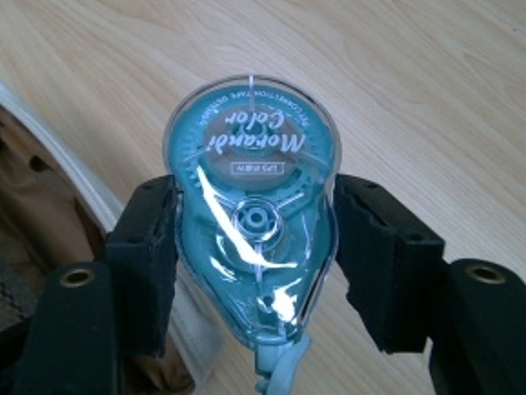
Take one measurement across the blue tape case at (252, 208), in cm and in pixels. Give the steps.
Physical span ~ 6.0 cm
Endpoints: (252, 77), (252, 348)
Apparent span = 348 - 77 = 271 px
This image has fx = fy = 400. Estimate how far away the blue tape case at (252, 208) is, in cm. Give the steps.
Distance from the camera = focal length * physical span / apparent span = 400 * 6.0 / 271 = 8.9 cm
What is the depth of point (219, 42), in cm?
31.8
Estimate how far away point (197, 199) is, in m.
0.088
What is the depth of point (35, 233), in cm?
25.9
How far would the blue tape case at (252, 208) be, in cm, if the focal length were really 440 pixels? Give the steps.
Distance from the camera = focal length * physical span / apparent span = 440 * 6.0 / 271 = 9.7 cm
